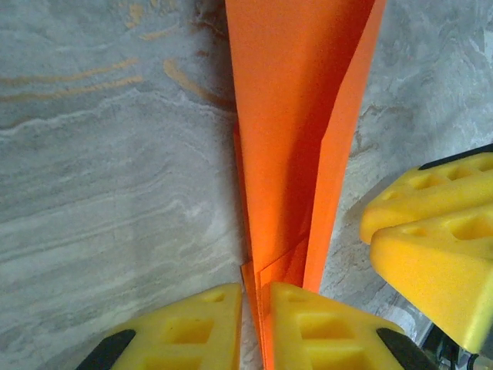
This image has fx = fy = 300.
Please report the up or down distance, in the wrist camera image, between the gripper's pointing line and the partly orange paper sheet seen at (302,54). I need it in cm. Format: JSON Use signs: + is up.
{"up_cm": 6.8}
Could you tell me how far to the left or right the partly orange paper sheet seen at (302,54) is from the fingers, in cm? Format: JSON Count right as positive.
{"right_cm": 1.4}
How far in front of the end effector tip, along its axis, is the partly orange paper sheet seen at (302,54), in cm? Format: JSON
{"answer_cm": 2.9}
